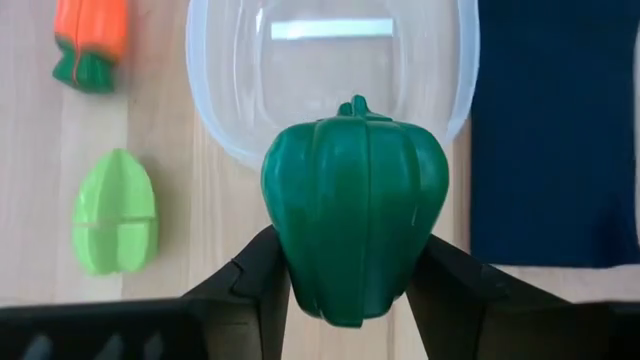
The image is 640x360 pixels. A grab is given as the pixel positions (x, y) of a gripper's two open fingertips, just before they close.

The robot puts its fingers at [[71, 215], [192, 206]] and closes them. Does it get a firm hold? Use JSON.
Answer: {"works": true}

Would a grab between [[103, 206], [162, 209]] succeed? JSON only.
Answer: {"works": false, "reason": "too_narrow"}

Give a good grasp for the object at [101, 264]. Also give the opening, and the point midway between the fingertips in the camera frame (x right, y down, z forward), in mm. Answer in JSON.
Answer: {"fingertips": [[94, 156], [191, 238]], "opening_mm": 88, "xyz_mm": [-124, 10, 221]}

